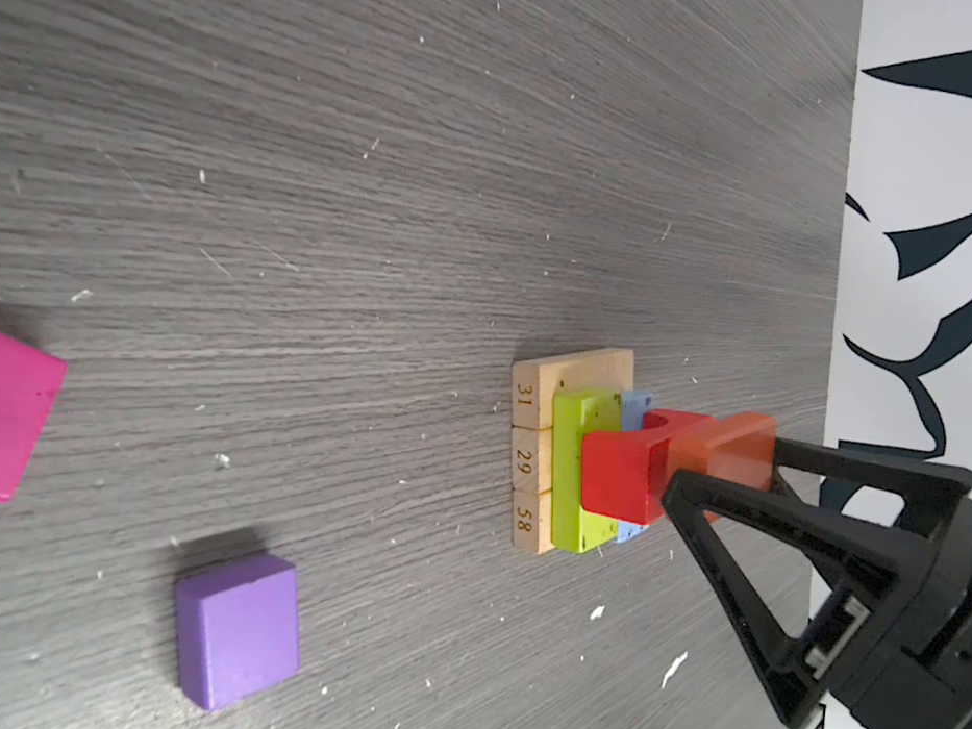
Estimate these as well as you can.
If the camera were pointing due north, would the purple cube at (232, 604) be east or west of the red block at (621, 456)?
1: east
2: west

2: west

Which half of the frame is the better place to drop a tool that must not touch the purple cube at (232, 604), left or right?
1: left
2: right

2: right

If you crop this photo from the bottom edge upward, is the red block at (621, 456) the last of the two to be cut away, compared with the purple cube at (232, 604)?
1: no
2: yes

2: yes

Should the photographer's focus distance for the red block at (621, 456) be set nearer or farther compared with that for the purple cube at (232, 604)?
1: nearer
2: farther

2: farther

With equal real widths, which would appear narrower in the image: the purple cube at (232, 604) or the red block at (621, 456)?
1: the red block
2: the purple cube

1: the red block

